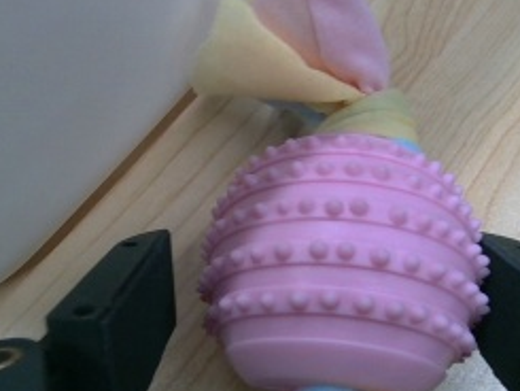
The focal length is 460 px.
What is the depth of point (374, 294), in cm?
6.4
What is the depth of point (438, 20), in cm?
15.5
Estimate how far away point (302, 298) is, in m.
0.065
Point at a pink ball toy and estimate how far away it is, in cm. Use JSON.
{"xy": [347, 270], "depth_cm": 6.6}
